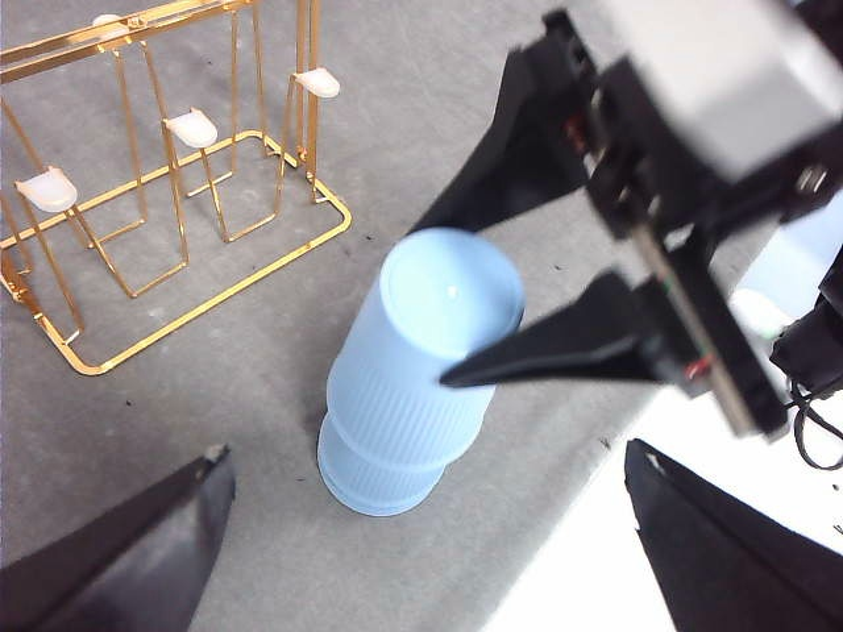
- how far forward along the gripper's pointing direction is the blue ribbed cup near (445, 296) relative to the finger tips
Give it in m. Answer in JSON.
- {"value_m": 0.111}
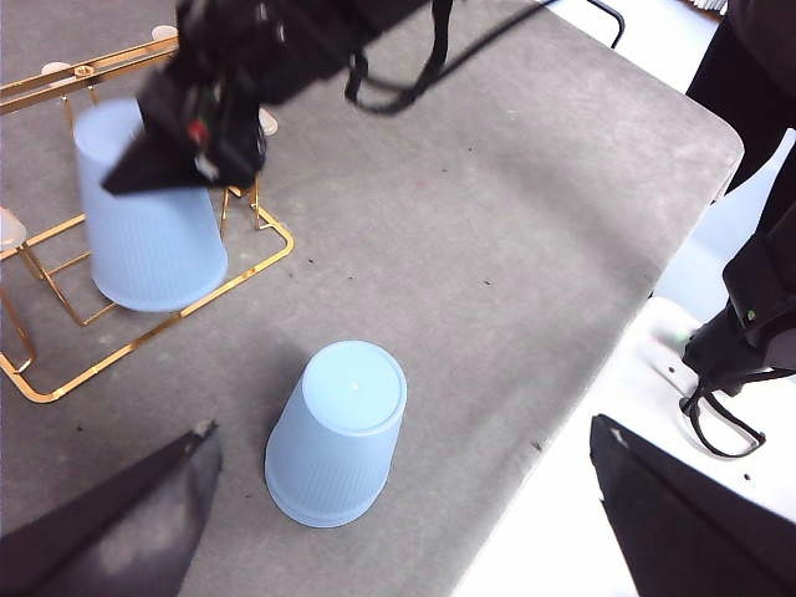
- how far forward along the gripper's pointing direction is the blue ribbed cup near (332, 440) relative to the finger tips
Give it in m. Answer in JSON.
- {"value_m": 0.136}
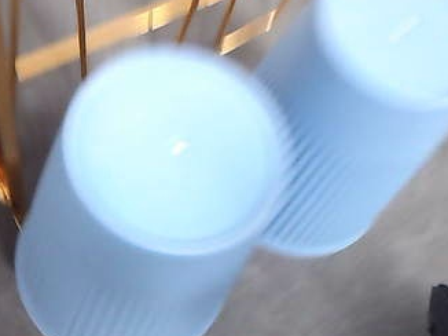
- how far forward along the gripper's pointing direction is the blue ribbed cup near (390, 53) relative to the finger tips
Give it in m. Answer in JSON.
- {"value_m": 0.081}
